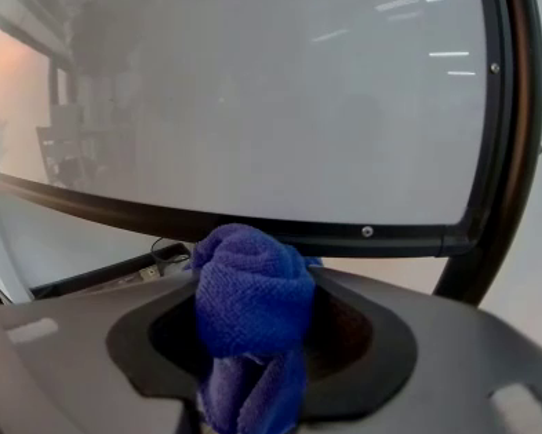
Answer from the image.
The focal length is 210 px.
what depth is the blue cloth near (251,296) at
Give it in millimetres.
77 mm
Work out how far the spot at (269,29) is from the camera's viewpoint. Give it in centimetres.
8 cm
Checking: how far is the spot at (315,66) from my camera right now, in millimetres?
83 mm
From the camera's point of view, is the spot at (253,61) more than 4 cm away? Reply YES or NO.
YES
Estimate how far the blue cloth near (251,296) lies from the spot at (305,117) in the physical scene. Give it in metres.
0.08 m
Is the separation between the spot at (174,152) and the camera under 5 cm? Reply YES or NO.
NO
